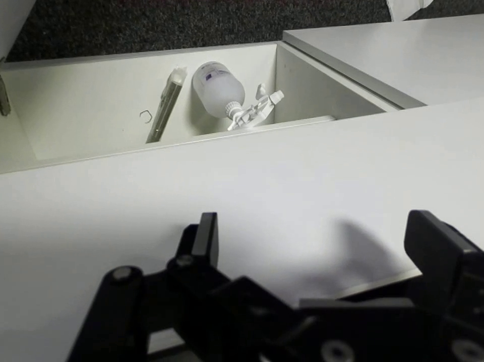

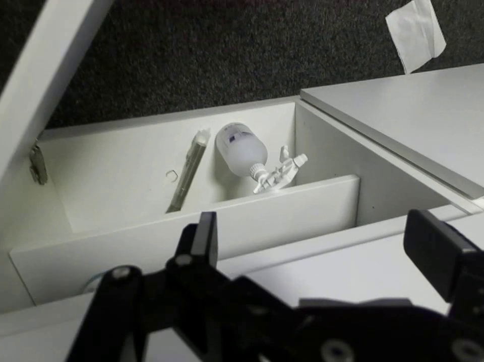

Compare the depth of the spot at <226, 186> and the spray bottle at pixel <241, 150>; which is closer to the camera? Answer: The spray bottle at pixel <241, 150>.
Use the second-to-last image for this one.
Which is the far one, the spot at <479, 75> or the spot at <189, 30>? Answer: The spot at <189, 30>, it's more distant.
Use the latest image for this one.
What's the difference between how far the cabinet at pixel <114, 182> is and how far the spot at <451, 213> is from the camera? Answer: My estimate is 14.8 inches.
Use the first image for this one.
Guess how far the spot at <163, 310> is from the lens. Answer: 4.4 inches from the camera.
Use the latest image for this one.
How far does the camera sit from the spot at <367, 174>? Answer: Looks like 22.8 inches.
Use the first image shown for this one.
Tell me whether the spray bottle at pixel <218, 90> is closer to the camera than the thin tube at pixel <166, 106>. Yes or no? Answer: yes
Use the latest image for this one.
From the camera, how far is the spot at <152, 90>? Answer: I'd say 34.1 inches.
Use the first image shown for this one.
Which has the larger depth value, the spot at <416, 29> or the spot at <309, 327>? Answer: Probably the spot at <416, 29>.
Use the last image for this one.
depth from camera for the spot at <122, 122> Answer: The camera is 32.9 inches from the spot at <122, 122>.
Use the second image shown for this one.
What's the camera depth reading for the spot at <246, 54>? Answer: It's about 35.0 inches away.
